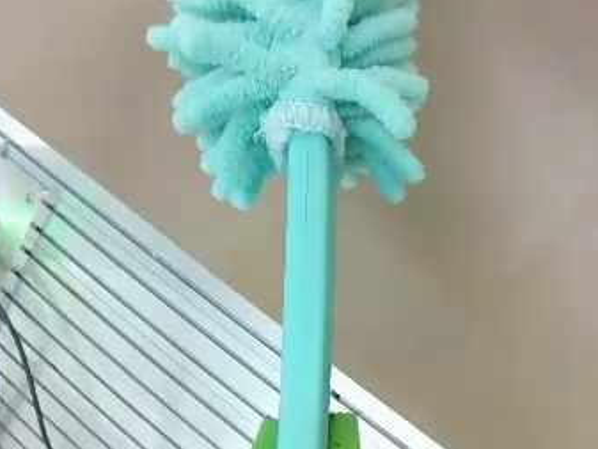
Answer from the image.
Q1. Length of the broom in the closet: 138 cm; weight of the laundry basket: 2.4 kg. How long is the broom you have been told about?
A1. 138 cm

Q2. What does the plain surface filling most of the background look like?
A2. It is a smooth, plain brownish-beige surface.

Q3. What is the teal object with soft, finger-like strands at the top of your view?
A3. It is a fluffy duster.

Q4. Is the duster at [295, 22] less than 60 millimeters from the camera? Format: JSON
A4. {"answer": false}

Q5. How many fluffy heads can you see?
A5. Just one

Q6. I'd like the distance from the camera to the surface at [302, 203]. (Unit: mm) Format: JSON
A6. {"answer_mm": 125}

